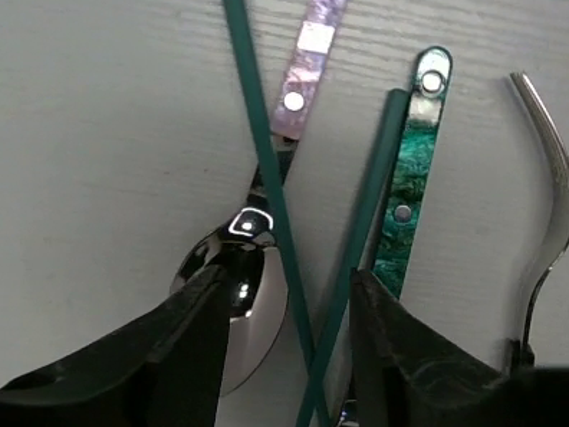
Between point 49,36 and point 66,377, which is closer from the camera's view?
point 66,377

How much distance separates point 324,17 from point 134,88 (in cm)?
7.0

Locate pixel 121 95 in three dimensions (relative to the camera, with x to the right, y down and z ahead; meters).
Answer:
(-0.057, -0.042, 0.201)

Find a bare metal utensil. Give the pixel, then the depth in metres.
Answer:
[559, 189], 0.200 metres

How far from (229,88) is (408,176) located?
7.0cm

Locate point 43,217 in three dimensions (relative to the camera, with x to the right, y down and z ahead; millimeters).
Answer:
(-89, 2, 212)

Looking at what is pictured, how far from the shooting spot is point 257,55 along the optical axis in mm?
196

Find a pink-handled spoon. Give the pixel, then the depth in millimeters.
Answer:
(319, 25), 188 millimeters

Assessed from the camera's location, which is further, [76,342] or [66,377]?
[76,342]

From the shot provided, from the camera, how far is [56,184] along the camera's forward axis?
20.9 centimetres

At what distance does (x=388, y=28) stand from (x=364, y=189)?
56mm

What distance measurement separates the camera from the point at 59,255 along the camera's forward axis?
0.215 metres

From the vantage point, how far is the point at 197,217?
209 mm

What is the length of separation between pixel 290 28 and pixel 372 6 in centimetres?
2.9

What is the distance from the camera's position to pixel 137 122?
0.666 feet

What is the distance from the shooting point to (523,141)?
0.647 ft

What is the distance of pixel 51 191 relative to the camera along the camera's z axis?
21.0cm

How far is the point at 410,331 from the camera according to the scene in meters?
0.097

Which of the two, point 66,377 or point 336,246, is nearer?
point 66,377

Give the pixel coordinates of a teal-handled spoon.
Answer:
(417, 161)
